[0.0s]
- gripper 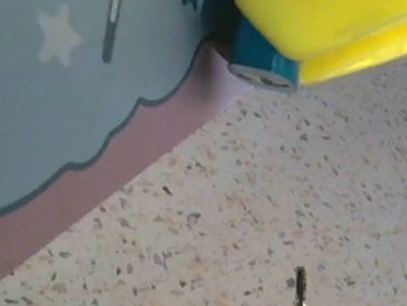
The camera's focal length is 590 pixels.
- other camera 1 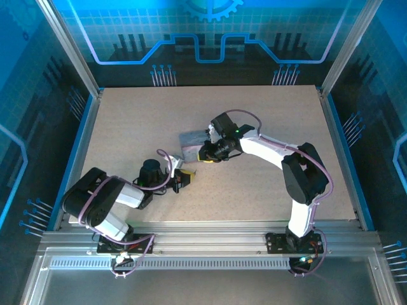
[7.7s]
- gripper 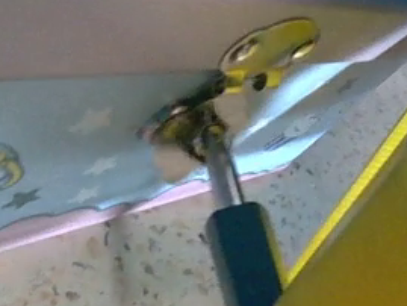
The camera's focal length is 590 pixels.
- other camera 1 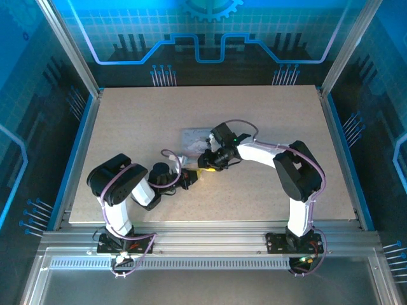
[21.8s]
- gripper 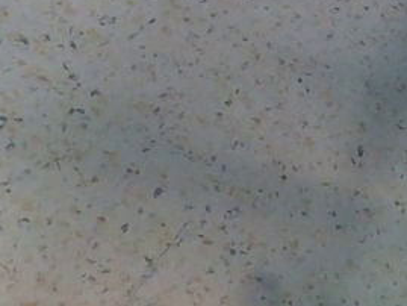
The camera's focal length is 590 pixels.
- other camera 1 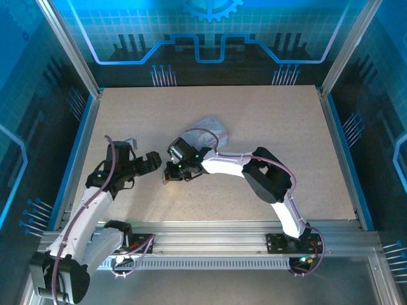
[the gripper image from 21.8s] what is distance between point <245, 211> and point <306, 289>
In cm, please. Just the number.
4
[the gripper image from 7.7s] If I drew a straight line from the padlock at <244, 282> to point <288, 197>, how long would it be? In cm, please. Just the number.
9
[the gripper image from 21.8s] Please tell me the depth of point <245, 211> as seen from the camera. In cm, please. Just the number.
24
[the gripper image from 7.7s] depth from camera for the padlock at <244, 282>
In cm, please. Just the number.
9
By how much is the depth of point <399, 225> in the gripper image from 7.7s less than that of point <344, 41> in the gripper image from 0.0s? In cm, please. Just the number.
2
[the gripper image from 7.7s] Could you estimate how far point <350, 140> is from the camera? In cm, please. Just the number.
23
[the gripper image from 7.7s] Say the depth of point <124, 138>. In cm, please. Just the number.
10
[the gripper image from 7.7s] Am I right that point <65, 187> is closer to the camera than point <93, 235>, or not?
yes
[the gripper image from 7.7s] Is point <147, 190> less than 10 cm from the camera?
no
